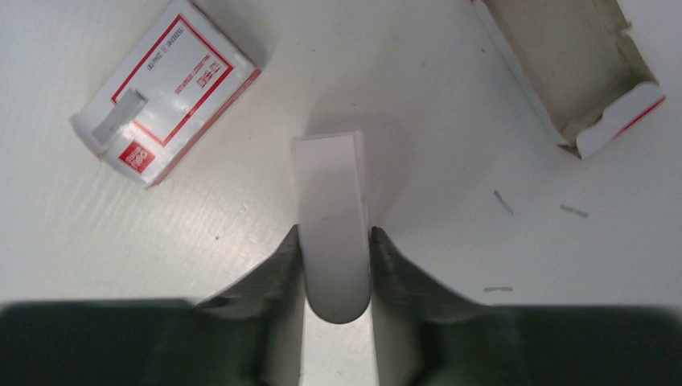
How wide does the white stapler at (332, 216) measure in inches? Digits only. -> 1
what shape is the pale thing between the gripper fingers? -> it's a long narrow block with a rounded end.
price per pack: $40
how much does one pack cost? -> $40
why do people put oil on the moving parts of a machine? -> oil cuts down friction so the parts move smoothly and wear out more slowly.
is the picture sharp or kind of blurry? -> it's fairly blurry, with the gripper fingers looking especially soft.
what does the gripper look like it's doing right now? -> gripping or handling a pale object
